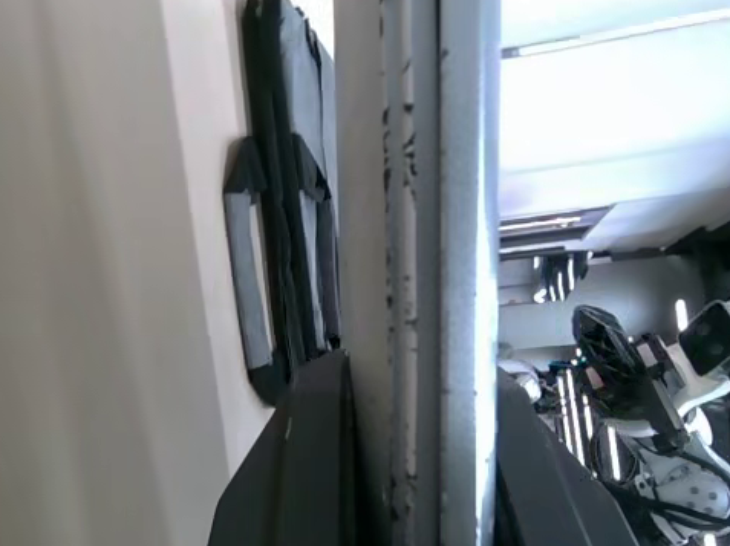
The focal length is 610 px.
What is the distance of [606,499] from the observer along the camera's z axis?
0.215 ft

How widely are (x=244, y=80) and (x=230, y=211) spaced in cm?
10.6

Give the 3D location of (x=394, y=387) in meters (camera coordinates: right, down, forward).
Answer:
(0.003, 0.011, 0.059)

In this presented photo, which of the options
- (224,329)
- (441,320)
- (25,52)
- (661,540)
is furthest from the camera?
(661,540)

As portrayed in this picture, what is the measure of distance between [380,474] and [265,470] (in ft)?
0.041

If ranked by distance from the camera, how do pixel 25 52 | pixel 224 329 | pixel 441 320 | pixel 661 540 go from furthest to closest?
1. pixel 661 540
2. pixel 224 329
3. pixel 25 52
4. pixel 441 320

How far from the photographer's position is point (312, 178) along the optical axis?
39.4cm

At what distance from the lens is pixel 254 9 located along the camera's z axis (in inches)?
15.00

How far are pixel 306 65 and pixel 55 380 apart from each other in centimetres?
32.9

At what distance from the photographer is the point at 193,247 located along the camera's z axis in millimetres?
260

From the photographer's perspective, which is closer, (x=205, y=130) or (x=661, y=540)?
(x=205, y=130)

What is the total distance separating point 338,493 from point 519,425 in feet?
0.077

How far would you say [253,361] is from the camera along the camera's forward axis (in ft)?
1.022

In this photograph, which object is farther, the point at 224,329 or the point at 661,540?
the point at 661,540

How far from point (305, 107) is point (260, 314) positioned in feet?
0.511

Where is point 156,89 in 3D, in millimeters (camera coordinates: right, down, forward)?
(-85, -75, 246)

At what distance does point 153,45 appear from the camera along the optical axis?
25.0 cm

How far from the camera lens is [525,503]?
62 mm

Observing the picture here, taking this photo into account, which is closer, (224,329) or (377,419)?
(377,419)

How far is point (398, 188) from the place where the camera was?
58mm

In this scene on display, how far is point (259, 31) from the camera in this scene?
1.236 ft

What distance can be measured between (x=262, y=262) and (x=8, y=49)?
19.7cm

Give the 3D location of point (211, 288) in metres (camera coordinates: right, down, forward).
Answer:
(-0.072, 0.007, 0.278)
